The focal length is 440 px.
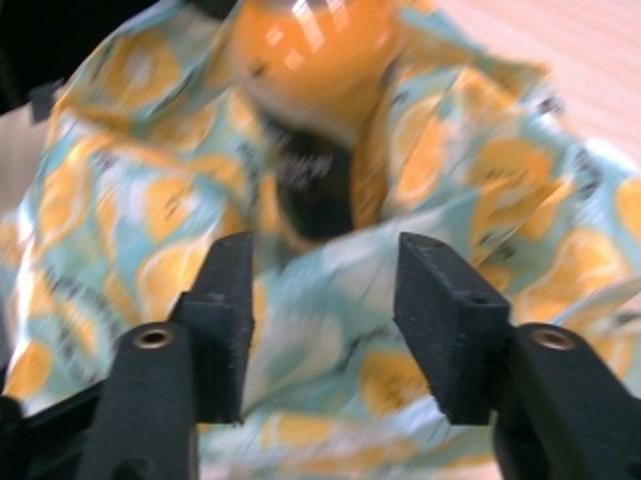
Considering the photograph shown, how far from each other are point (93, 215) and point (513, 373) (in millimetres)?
161

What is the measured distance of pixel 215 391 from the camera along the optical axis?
7.6 centimetres

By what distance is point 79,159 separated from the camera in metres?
0.172

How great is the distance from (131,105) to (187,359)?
8.30 inches

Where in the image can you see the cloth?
(485, 181)

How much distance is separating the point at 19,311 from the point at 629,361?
0.767ft

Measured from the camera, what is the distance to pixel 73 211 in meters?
0.172

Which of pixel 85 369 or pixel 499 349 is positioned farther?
pixel 85 369

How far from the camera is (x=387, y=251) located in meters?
0.149

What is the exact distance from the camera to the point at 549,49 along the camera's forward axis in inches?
12.55

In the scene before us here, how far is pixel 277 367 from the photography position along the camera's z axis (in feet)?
0.532

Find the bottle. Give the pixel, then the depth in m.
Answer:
[315, 69], 0.132 m

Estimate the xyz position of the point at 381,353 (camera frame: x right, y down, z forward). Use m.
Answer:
(0.023, 0.044, 0.170)

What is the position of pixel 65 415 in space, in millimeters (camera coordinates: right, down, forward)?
(-37, 25, 60)

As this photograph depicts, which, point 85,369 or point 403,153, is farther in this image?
point 403,153

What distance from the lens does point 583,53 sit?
1.026 feet

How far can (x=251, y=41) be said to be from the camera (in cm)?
13.4

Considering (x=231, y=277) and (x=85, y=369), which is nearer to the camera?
(x=231, y=277)

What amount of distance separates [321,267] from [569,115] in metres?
0.219
